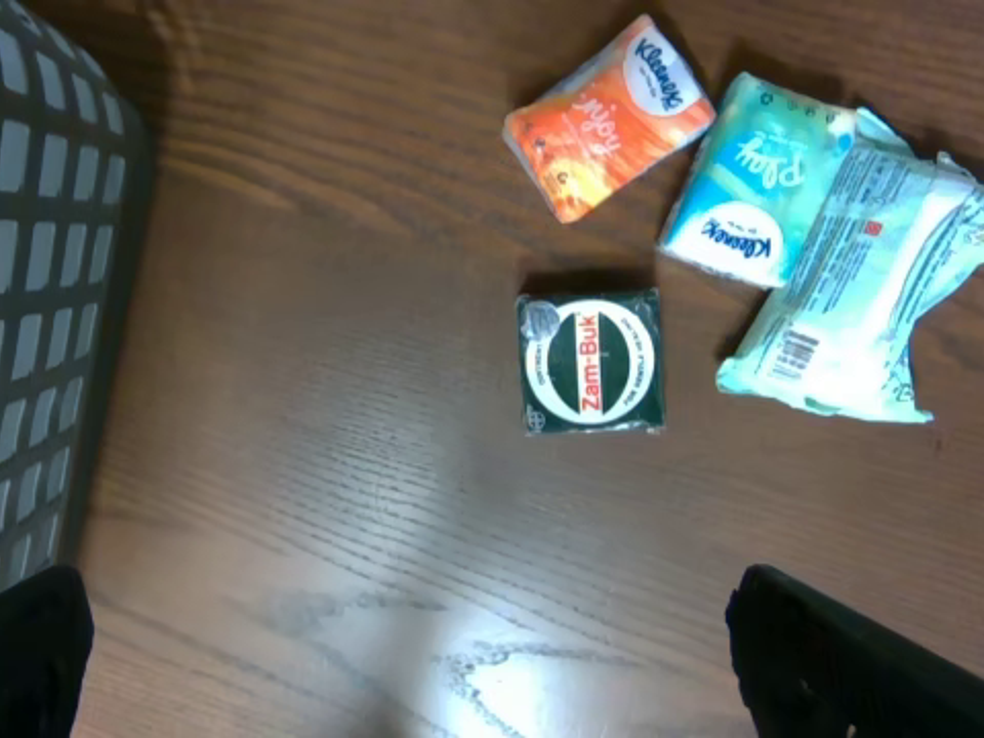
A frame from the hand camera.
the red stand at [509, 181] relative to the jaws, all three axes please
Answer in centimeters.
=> can't see any red stand
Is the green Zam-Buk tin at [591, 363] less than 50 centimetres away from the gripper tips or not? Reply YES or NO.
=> YES
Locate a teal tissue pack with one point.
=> [751, 175]
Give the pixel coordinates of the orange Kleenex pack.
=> [603, 119]
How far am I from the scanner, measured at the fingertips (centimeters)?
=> not in this picture
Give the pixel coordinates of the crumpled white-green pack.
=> [868, 288]
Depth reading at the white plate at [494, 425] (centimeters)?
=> can't see any white plate
